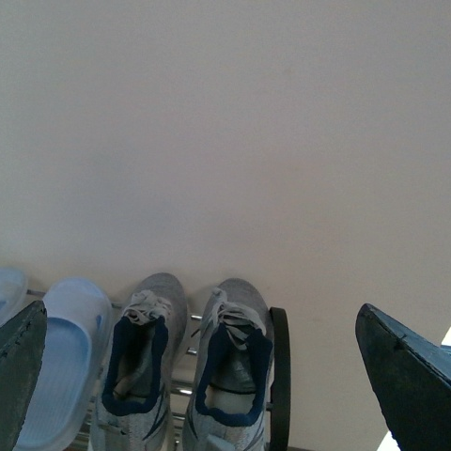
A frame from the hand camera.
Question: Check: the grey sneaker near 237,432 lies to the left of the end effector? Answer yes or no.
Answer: No

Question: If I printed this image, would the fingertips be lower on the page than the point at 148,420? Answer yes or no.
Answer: No

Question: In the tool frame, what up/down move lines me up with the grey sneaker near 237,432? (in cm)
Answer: 22.5 cm down

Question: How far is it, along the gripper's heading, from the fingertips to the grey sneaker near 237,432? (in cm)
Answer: 10.4 cm

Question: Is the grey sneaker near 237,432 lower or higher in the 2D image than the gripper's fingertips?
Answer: Lower

